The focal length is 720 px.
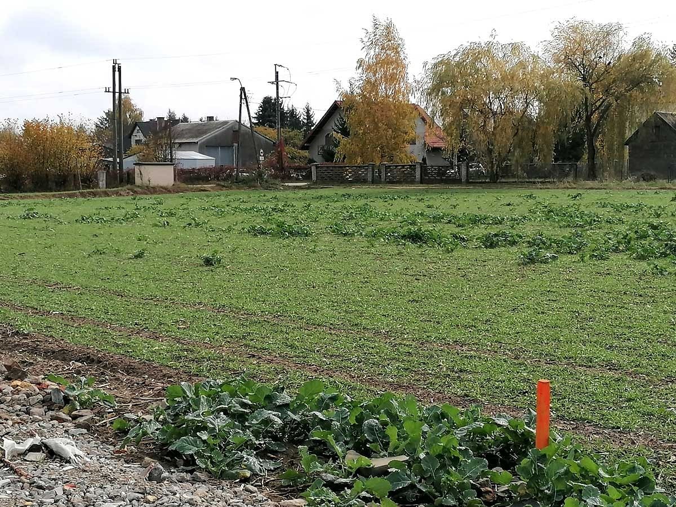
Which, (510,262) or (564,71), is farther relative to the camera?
(564,71)

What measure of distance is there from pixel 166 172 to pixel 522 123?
76.1ft

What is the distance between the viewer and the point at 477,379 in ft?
17.8

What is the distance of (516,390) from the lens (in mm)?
5180

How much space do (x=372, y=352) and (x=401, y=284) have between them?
3.30 meters

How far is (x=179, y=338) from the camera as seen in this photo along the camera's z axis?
272 inches

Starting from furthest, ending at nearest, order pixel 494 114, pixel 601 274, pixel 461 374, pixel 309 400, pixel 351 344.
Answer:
pixel 494 114 → pixel 601 274 → pixel 351 344 → pixel 461 374 → pixel 309 400

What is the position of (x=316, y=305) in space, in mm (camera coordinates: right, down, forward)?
(-251, 603, 8312)

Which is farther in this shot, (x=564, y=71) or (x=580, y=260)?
(x=564, y=71)

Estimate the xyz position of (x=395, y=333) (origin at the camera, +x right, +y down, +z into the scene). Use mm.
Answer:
(553, 771, 6949)

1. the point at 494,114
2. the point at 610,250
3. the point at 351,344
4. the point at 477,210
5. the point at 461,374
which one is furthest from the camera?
the point at 494,114

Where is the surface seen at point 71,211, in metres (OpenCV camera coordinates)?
(-9.36, -1.48, 25.25)

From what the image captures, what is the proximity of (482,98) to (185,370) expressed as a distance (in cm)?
4143

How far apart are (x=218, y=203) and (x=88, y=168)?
68.5 ft

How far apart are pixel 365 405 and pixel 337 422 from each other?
0.26m

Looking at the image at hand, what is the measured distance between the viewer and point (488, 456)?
388 cm

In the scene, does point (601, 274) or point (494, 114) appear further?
point (494, 114)

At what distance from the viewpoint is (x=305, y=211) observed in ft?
76.2

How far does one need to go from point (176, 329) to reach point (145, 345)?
0.63 meters

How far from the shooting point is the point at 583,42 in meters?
46.7

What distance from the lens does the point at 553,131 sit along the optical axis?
45219 mm

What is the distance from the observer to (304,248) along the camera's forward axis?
13344 mm

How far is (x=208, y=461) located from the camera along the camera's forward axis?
3.89 m
